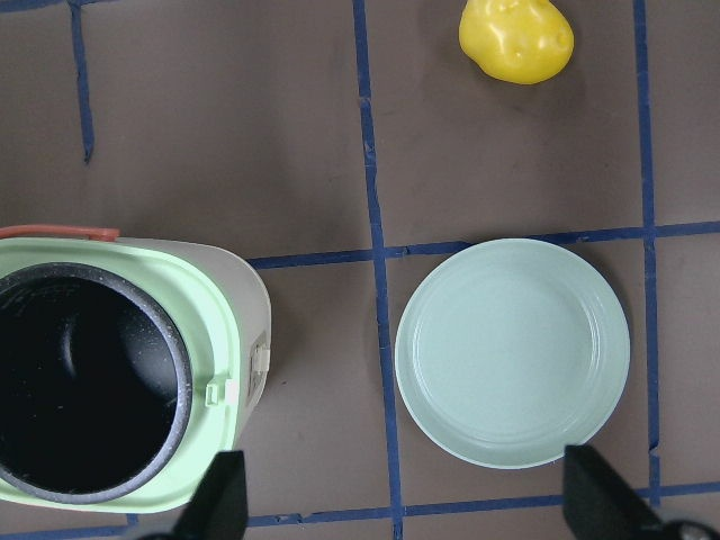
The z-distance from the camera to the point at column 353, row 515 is 49 centimeters.
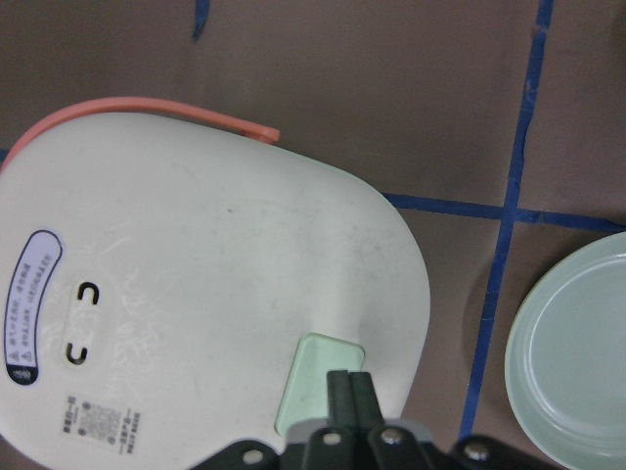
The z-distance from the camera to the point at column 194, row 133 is 17 centimeters.
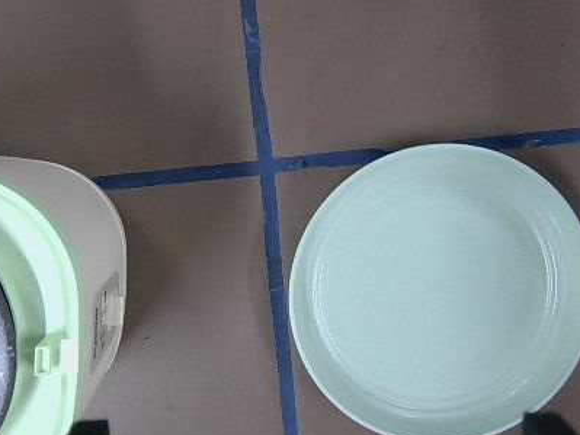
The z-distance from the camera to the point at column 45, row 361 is 29 centimeters.
